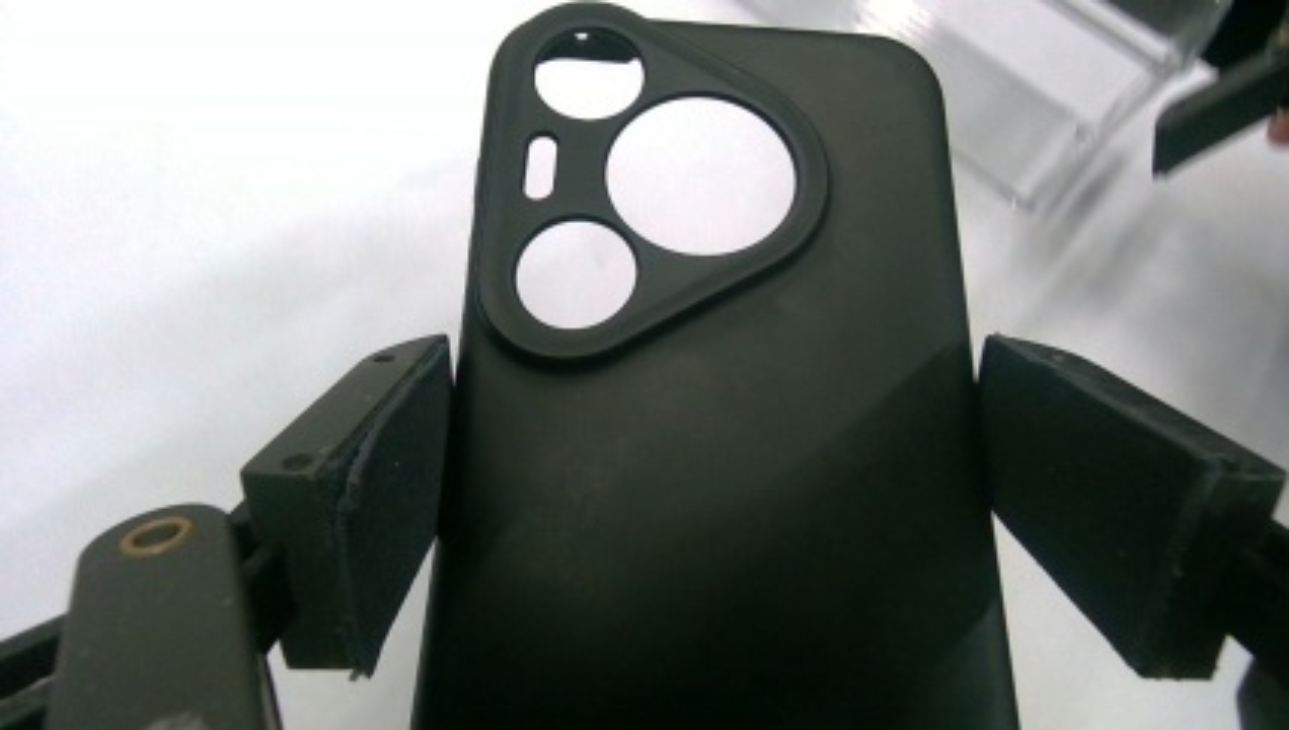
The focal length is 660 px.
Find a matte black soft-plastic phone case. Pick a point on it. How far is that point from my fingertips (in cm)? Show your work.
Where the fingertips would meet: at (703, 377), depth ≈ 11.2 cm
Matte black soft-plastic phone case: at (718, 570), depth ≈ 8.2 cm
Forward = object depth - fingertip depth = 8.2 - 11.2 = -3.0 cm
Right of the fingertips ≈ -0.1 cm
Down from the fingertips ≈ 2.4 cm
Total distance = √(forward² + right² + down²) = √((-3.0)² + (-0.1)² + 2.4²) = 3.8 cm
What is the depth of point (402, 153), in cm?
22.4
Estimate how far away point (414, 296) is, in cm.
19.8
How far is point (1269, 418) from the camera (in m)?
0.258
